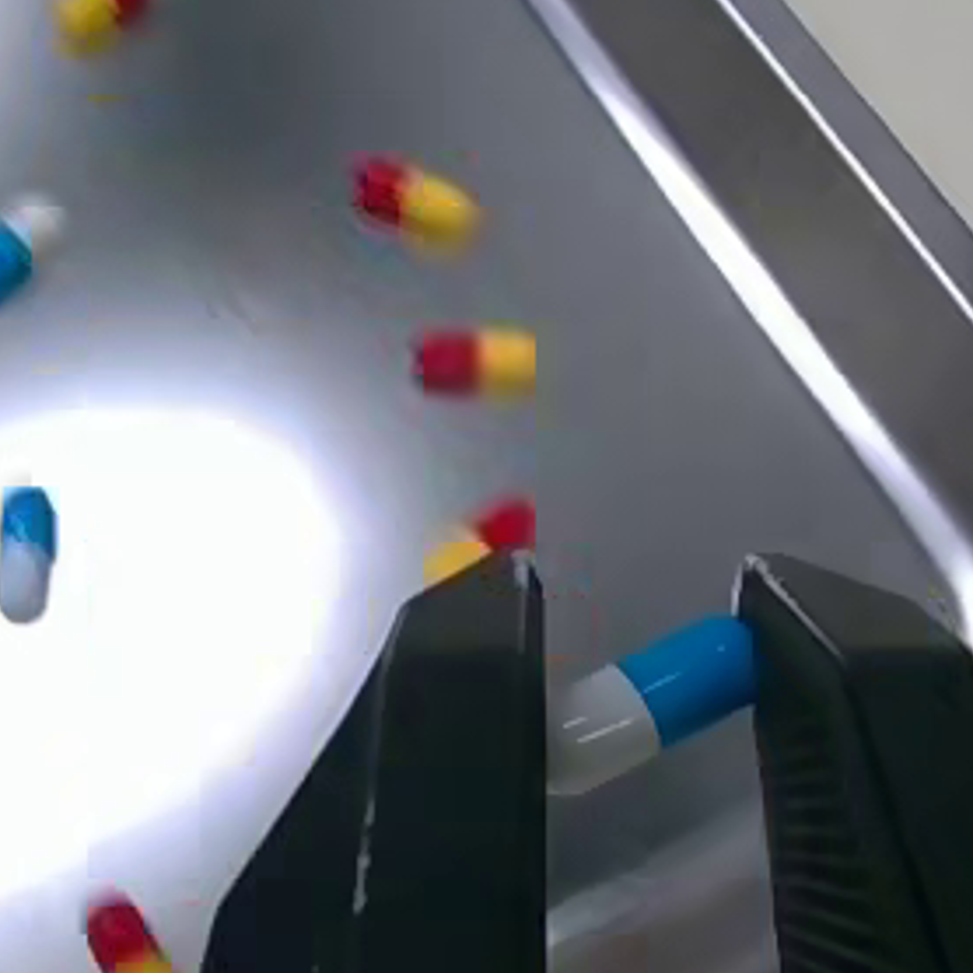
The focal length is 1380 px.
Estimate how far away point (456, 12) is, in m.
0.262
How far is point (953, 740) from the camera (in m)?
0.073
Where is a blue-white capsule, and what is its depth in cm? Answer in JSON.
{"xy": [26, 519], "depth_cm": 20.5}
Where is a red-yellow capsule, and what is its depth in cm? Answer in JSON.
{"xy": [400, 190], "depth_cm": 23.9}
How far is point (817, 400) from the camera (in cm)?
23.2
